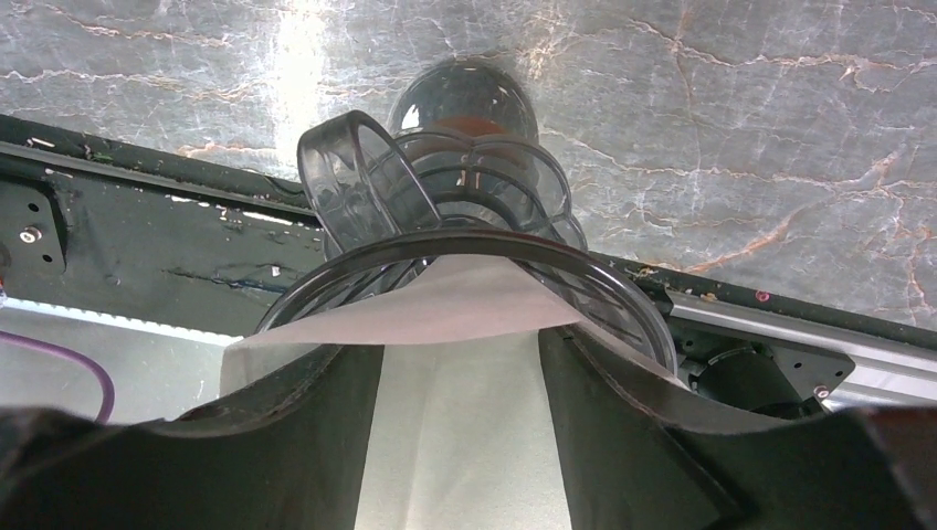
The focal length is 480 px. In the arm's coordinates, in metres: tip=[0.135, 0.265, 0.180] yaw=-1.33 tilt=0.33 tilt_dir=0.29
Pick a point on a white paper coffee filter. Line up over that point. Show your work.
White paper coffee filter: pixel (464, 385)
Going straight down, the gripper lands at: (460, 322)
Error right in the picture ≈ 0.001 m
Error up in the picture ≈ -0.011 m
Picture right, in the arm's axes = (cos(yaw), sin(yaw)) = (cos(-1.33), sin(-1.33)) = (0.238, -0.971)
Picture up, in the arm's axes = (-sin(yaw), cos(yaw)) = (0.971, 0.238)
Move = error right · picture right + error up · picture up = 0.001 · (0.238, -0.971) + (-0.011) · (0.971, 0.238) = (-0.010, -0.004) m
Target = tip + move = (0.135, 0.265) + (-0.010, -0.004) = (0.125, 0.261) m
Distance to move = √((-0.010)² + (-0.004)²) = 0.011 m
Lined up before the move (within 0.02 m)? 0.011 < 0.02, so yes
